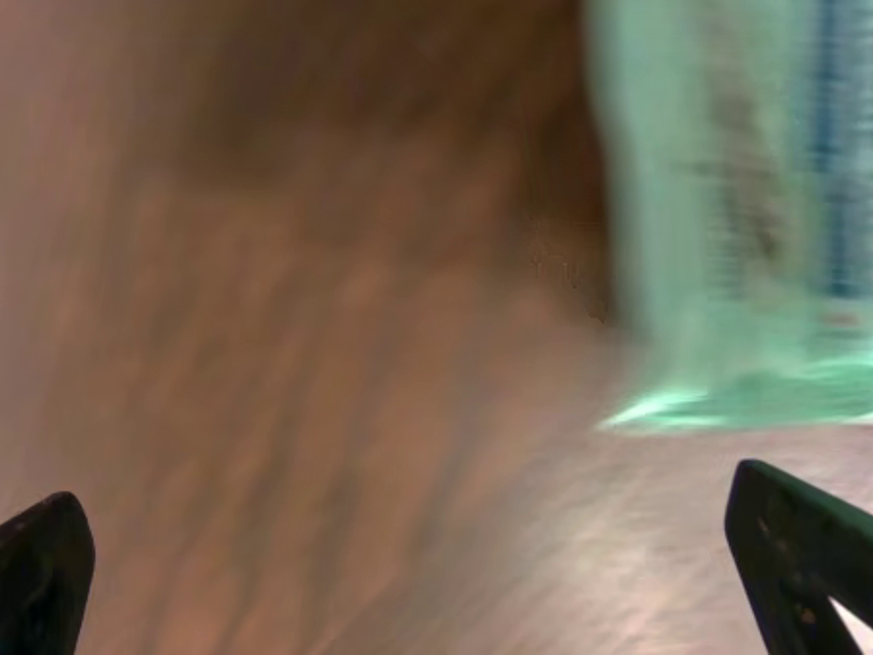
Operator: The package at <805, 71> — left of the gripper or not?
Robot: no
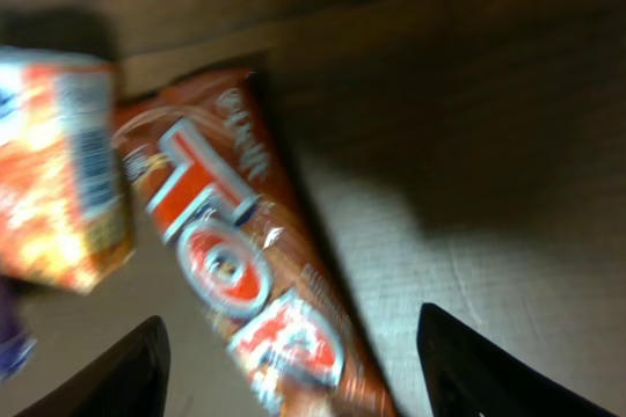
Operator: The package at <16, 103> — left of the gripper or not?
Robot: yes
